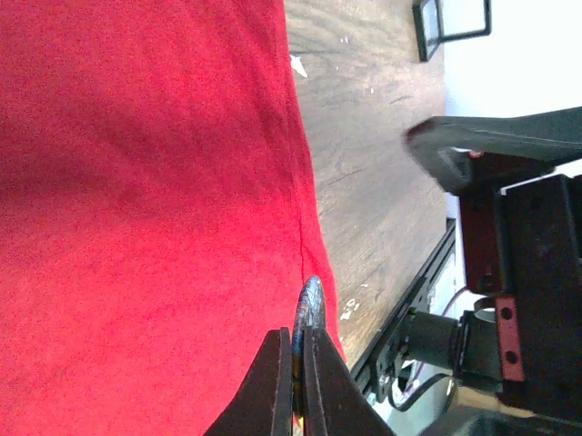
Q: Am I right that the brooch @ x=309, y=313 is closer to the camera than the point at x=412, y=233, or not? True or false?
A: true
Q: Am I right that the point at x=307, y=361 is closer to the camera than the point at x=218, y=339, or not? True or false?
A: true
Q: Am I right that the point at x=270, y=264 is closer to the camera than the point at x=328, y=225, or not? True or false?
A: true
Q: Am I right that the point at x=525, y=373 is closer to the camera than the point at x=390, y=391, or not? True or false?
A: true
